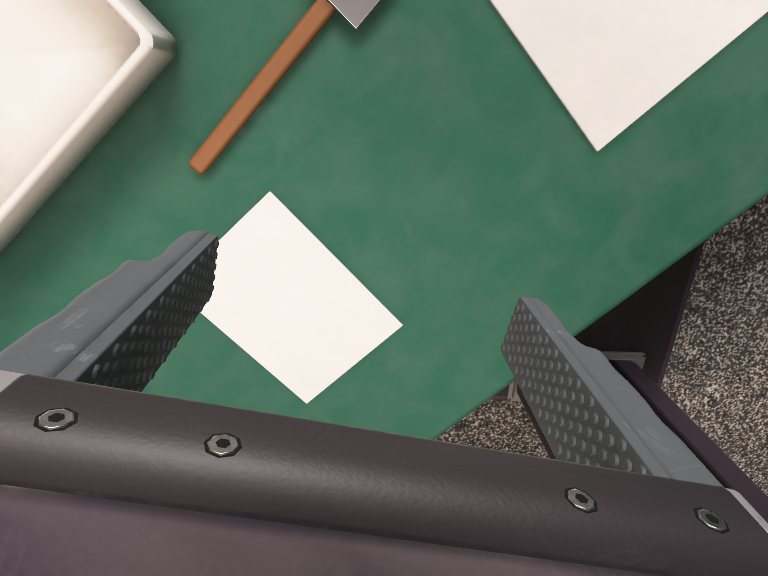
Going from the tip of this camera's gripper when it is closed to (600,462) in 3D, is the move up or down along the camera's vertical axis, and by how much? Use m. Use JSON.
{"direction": "down", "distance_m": 0.039}

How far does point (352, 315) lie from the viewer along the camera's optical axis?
435 mm

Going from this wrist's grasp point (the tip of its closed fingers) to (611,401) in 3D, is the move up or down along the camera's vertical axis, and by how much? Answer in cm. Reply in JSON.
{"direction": "down", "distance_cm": 2.5}

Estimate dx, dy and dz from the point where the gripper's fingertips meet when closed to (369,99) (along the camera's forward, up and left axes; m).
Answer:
(0.187, 0.143, 0.005)

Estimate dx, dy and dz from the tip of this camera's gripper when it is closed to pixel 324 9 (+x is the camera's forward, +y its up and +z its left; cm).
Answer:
(15.7, 19.4, 3.5)

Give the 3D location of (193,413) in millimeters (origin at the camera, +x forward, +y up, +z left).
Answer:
(70, -18, 27)

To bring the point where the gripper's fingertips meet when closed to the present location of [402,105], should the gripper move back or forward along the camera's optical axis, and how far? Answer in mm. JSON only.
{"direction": "forward", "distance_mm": 189}

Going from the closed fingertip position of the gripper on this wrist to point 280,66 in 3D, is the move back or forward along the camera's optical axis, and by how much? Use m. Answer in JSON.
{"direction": "forward", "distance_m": 0.169}

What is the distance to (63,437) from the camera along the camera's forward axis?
2.39 inches

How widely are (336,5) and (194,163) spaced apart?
0.152m

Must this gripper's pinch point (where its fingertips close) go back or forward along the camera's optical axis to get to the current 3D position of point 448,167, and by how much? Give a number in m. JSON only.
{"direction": "forward", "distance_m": 0.207}

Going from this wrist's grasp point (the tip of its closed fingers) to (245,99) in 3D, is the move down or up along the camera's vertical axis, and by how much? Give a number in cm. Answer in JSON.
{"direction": "up", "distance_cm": 13.9}

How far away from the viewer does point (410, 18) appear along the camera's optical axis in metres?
0.353

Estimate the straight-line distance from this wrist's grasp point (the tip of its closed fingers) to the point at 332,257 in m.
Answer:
0.234

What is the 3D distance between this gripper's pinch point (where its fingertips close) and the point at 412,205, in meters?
0.230

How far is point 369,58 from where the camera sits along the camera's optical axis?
1.187 feet

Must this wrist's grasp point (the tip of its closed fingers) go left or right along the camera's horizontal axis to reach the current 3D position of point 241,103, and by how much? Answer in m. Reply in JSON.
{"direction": "left", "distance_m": 0.097}

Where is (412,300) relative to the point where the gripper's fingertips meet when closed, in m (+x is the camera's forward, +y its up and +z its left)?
(0.248, -0.008, -0.031)
